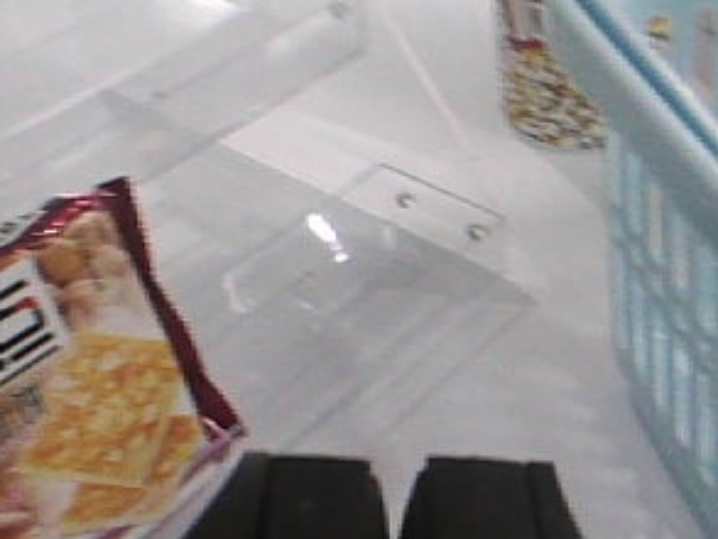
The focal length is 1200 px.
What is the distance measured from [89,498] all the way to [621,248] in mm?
218

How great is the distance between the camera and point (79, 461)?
0.43 meters

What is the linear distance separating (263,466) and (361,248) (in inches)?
19.57

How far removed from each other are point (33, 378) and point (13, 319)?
2.2cm

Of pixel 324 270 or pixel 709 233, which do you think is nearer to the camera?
pixel 709 233

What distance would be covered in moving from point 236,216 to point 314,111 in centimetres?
11.1

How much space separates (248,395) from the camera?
0.53m

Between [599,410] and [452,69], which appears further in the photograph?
[452,69]

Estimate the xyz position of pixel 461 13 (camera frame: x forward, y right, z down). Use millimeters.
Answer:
(801, 69, -171)

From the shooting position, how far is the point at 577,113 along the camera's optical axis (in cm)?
64.8

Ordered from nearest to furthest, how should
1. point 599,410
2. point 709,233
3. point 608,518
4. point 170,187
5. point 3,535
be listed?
point 709,233 → point 3,535 → point 608,518 → point 599,410 → point 170,187

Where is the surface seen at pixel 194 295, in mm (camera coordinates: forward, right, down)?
(585, -80, 12)

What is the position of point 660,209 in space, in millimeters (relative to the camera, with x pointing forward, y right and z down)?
(393, 99, -20)

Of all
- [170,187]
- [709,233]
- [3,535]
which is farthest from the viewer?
[170,187]

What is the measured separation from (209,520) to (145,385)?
13.82 inches

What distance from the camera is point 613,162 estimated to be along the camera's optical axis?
1.424 feet

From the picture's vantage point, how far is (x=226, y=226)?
2.067 ft

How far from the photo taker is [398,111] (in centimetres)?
71.0

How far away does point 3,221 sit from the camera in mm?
427

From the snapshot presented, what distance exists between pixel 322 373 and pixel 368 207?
0.423ft

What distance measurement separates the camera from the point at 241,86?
1.695 feet

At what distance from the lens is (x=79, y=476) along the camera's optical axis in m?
0.43

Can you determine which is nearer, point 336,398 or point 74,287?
point 74,287
